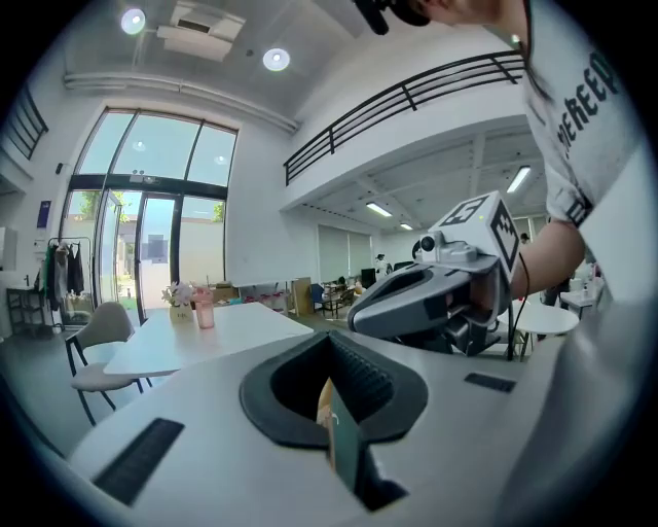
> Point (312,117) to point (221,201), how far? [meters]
3.01 m
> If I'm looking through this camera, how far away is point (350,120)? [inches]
88 in
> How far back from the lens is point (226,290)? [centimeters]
238 cm
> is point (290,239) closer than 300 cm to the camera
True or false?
false
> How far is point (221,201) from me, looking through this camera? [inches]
114 in
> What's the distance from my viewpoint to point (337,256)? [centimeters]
529 cm
